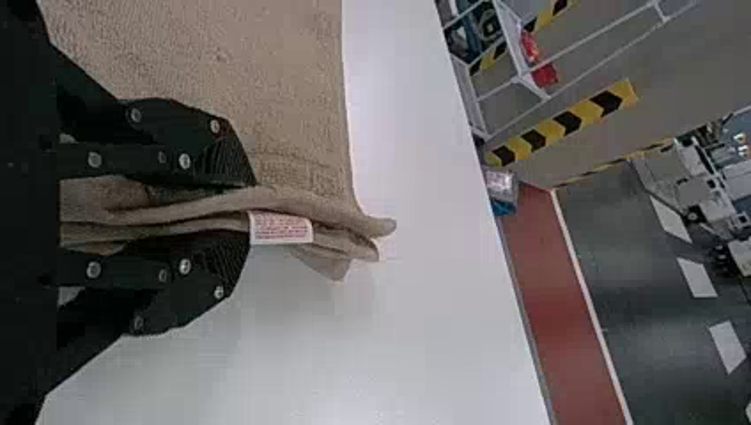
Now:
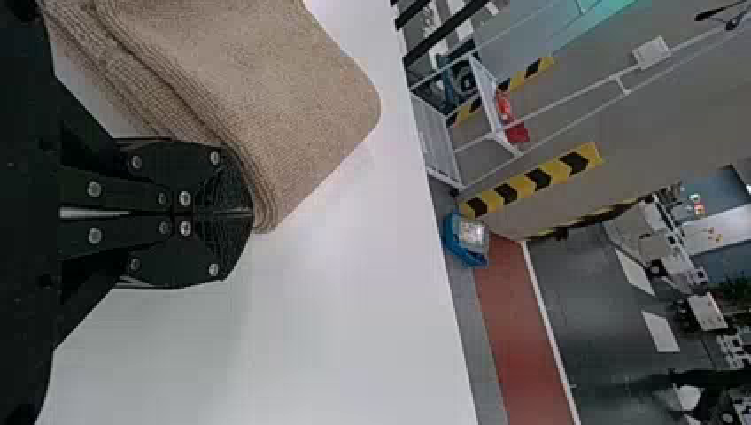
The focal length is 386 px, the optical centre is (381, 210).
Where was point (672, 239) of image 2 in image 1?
[712, 184]
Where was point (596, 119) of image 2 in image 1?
[630, 53]
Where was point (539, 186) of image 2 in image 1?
[568, 130]
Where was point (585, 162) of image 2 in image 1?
[618, 100]
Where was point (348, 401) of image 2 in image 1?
[404, 287]
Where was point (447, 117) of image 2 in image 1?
[470, 66]
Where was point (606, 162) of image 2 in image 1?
[641, 98]
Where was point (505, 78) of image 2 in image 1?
[531, 18]
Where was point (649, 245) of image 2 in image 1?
[686, 190]
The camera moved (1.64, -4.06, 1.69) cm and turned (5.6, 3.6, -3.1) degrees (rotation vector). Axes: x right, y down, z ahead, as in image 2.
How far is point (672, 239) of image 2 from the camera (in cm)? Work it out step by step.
Same point in image 1: (712, 184)
Lens distortion: small
With the camera's turn undone = (712, 184) rotated by (-5.6, -3.6, 3.1) degrees = (672, 239)
Shift in x = 672 - 672 = 0 px, too small to triangulate
Depth ≈ 756.0 cm
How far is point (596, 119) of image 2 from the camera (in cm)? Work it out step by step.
Same point in image 1: (630, 53)
Lens distortion: small
With the camera's turn undone = (630, 53) rotated by (-5.6, -3.6, 3.1) degrees = (596, 112)
Shift in y = 112 - 119 = -7 px, too small to triangulate
Depth ≈ 187.2 cm
